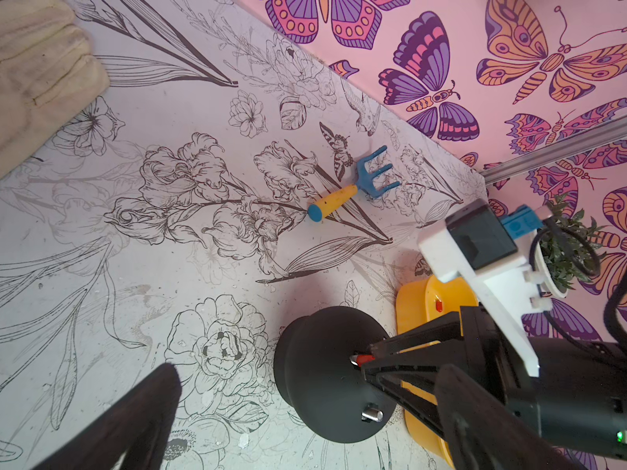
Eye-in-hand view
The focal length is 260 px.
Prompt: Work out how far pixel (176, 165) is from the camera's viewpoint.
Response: 11.1 inches.

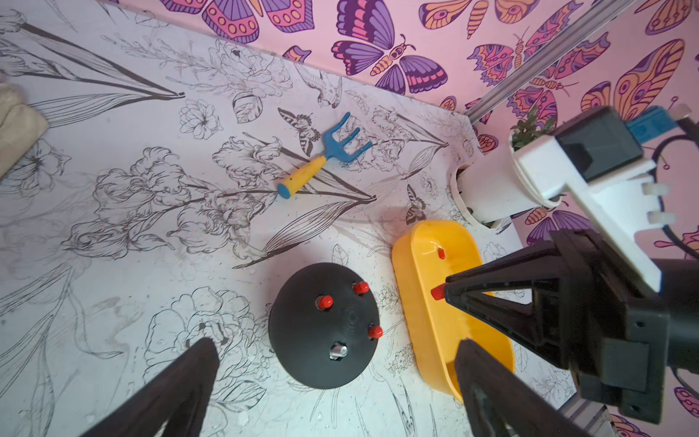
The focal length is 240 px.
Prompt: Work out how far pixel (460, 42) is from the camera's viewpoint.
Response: 22.6 inches.

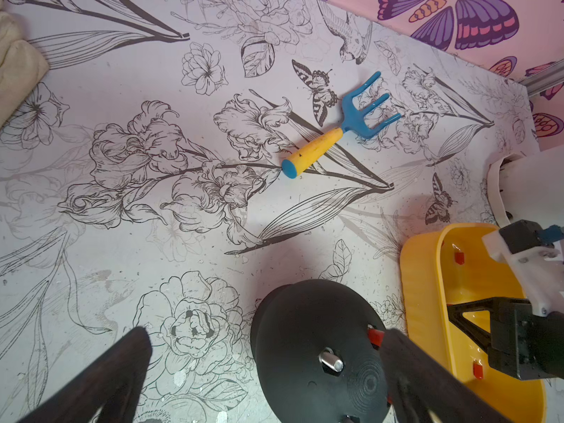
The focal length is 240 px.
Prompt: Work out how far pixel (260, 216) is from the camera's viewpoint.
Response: 11.0 inches.

